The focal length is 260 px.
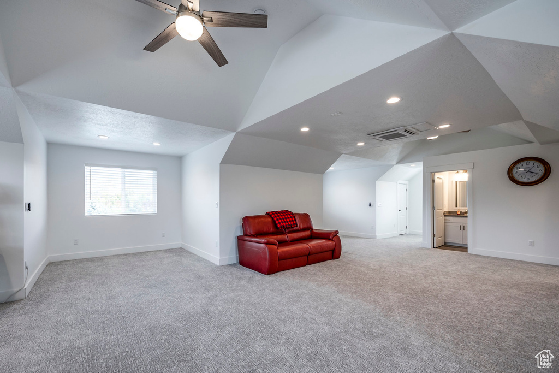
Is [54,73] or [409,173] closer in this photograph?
[54,73]

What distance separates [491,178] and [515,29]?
5.25 metres

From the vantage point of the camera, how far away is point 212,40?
2.25 meters

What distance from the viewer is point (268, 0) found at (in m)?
2.59

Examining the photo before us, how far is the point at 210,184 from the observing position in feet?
17.5

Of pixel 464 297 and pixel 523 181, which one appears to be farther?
pixel 523 181

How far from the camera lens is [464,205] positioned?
7.74 metres

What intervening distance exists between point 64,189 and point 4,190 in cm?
228

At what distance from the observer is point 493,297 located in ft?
10.9

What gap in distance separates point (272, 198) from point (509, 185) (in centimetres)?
507

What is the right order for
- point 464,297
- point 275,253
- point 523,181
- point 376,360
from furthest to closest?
point 523,181, point 275,253, point 464,297, point 376,360

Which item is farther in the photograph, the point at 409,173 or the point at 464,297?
the point at 409,173

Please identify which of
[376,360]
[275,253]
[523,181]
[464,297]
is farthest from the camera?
[523,181]

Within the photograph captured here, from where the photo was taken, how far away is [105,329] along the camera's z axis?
8.37ft

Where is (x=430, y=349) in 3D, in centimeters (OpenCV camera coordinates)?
(128, 137, 219)

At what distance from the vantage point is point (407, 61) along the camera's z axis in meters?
2.18

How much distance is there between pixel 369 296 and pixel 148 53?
3.93 metres

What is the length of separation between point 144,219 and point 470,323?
636 centimetres

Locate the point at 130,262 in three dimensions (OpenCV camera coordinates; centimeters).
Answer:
(-297, 152, 518)

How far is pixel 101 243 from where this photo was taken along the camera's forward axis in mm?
5719

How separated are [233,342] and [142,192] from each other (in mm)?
5095

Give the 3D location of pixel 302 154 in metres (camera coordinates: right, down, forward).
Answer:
(0.51, -0.71, 5.80)

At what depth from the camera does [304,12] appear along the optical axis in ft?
9.09
